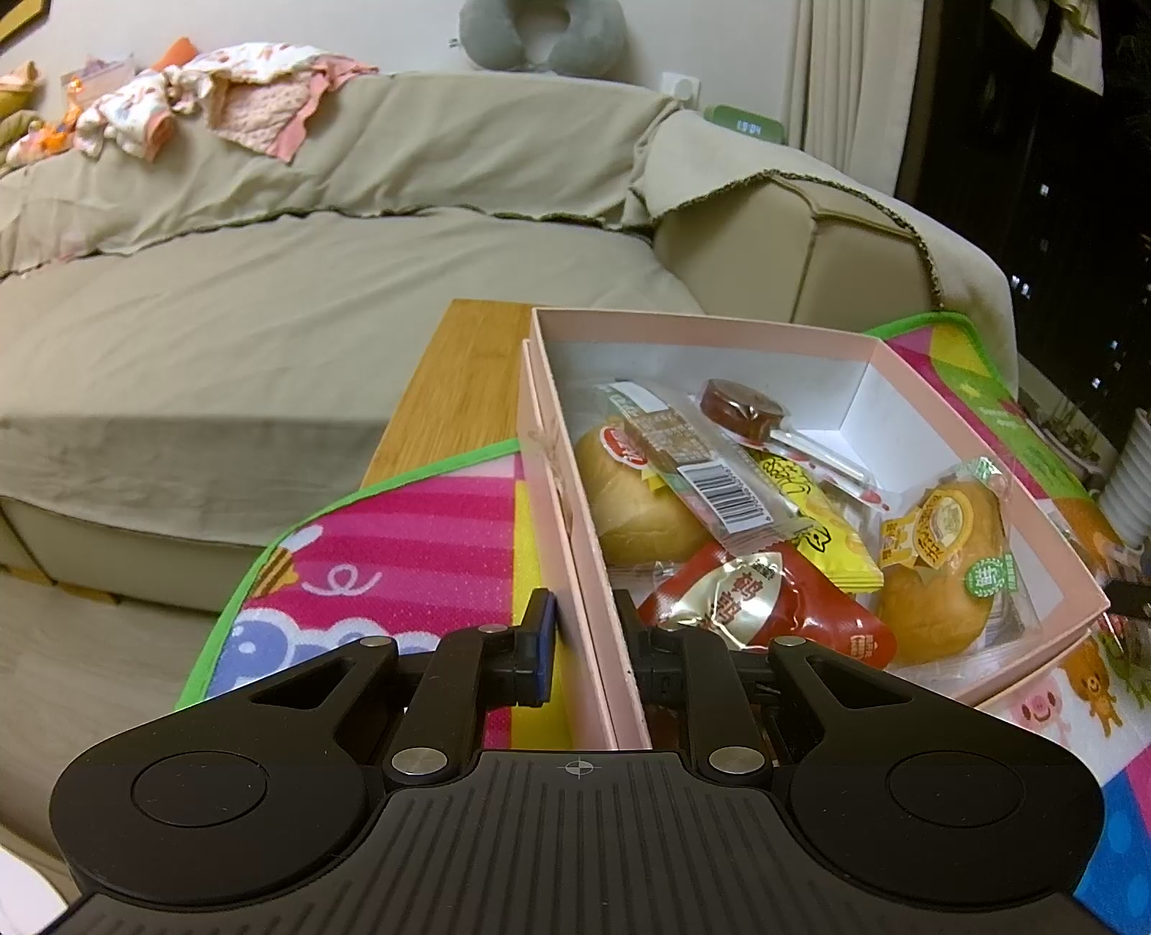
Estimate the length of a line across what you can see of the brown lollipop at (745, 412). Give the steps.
True size: about 3.6 cm
Endpoints: (705, 386), (772, 430)
Apparent size = sqrt((772 - 705)^2 + (430 - 386)^2) = 80 px
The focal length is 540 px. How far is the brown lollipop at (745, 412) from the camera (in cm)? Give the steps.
Depth = focal length * true size / apparent size = 540 * 3.6 / 80 = 24.3 cm
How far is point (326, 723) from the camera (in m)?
0.062
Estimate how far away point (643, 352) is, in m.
0.238
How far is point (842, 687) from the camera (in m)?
0.076
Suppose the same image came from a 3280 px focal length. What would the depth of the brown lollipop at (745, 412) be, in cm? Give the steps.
Depth = focal length * true size / apparent size = 3280 * 3.6 / 80 = 147.6 cm
